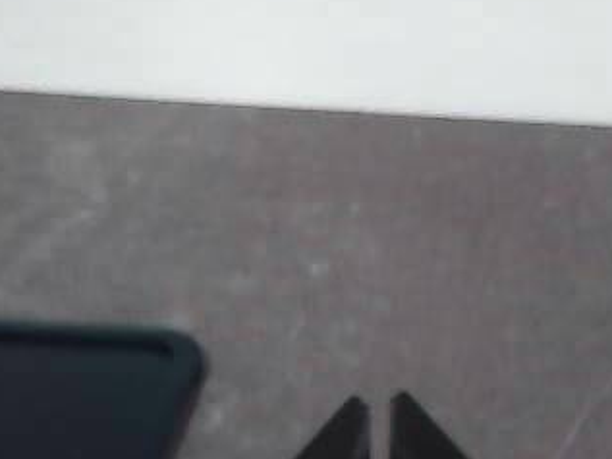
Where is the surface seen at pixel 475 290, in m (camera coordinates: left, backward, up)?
(-0.091, -0.460, -0.033)

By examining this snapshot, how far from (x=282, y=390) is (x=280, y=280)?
0.093 meters

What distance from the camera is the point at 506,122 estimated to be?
69.1cm

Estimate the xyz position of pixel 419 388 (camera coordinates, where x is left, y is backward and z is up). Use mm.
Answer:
(-51, -386, -71)

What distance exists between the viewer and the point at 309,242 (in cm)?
50.9

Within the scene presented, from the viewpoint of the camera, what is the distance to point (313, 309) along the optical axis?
0.445 meters

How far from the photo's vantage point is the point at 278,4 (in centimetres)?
68.3

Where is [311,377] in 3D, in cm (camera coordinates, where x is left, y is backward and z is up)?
(-0.3, -39.5, -6.7)

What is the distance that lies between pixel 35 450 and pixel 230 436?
7.4 cm

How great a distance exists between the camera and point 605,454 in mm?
348

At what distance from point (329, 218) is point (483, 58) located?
0.231m

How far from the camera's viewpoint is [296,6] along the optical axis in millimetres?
682

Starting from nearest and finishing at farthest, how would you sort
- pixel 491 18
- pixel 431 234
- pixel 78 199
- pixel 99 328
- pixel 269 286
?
pixel 99 328 < pixel 269 286 < pixel 431 234 < pixel 78 199 < pixel 491 18

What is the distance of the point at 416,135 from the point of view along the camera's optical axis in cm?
66.1

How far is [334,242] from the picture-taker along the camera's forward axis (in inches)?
20.05

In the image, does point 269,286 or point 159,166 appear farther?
point 159,166

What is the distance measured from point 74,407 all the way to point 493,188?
1.048 feet

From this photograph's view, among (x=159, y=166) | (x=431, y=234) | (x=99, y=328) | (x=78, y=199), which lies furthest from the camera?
(x=159, y=166)

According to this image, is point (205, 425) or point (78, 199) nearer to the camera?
point (205, 425)

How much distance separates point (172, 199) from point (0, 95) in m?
0.253

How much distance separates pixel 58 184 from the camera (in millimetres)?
575

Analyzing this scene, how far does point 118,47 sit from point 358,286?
35.7cm

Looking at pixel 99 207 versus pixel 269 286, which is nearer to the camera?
pixel 269 286
